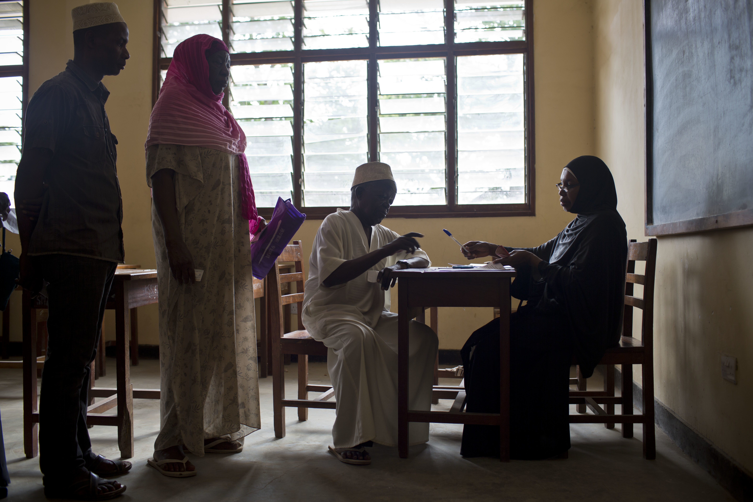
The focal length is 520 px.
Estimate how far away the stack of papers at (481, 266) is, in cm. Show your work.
Edges: (448, 264), (510, 266)
Real size ≈ 30.7 cm
Size in the image = sqrt((510 - 448)^2 + (266 - 264)^2) = 62 px
Depth = focal length * real size / size in the image = 520 * 30.7 / 62 = 257.5 cm
